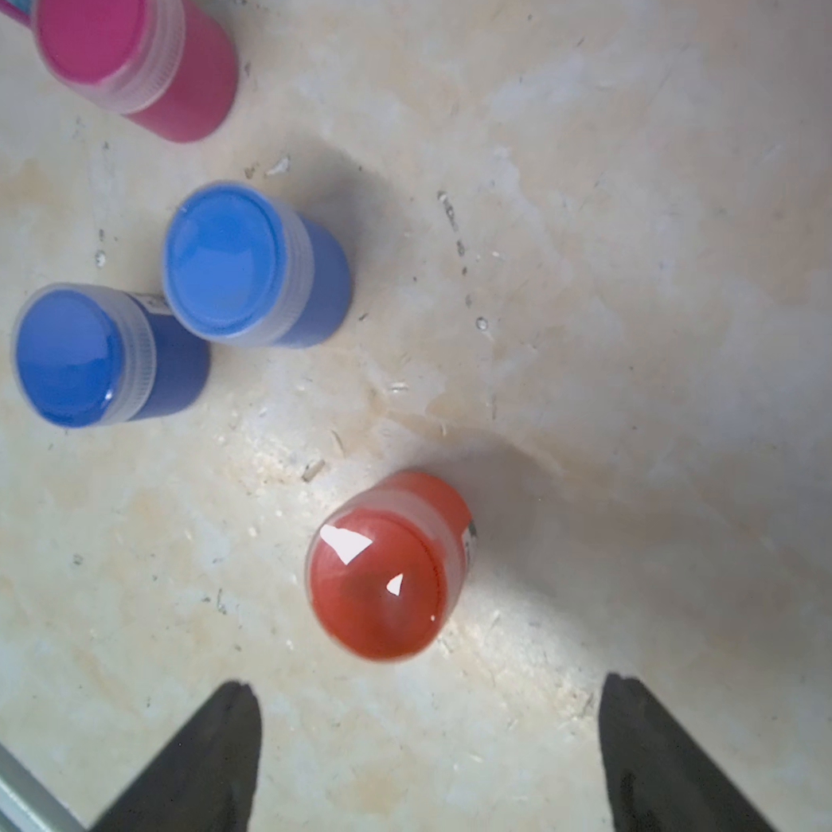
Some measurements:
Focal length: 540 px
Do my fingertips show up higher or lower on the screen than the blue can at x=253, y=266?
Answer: In the camera image, the fingertips appear lower than the blue can at x=253, y=266.
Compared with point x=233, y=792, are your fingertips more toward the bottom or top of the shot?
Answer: The fingertips are nearer the top of the shot than point x=233, y=792.
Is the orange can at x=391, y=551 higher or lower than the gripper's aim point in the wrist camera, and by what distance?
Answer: 10 mm up in the tool frame.
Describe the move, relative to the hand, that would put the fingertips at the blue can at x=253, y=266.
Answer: 39 mm left, 57 mm up and 49 mm forward, gripper frame.
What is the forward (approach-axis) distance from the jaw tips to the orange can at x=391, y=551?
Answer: Something like 20 mm.
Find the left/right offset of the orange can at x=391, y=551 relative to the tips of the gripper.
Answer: About 9 mm left, I think.
